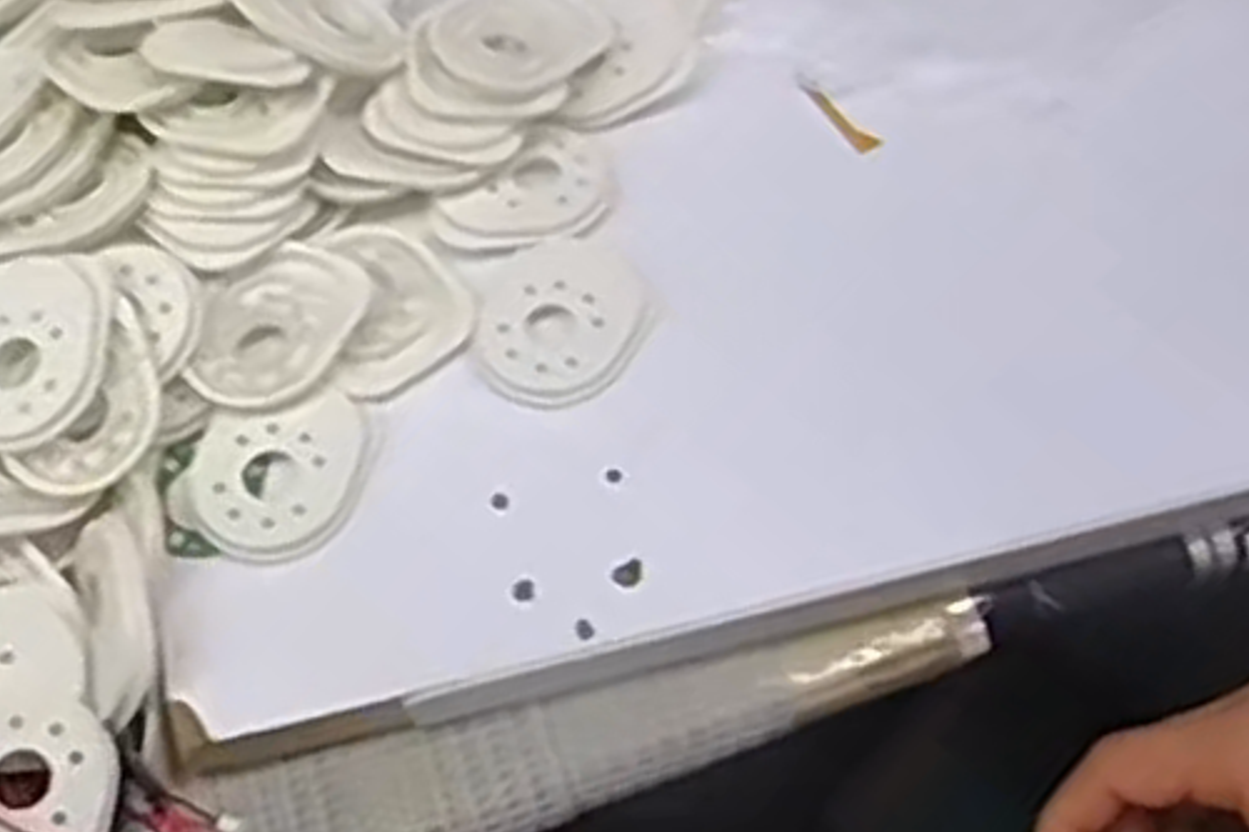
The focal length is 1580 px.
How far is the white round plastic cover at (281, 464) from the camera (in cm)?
45.4
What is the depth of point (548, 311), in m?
0.473
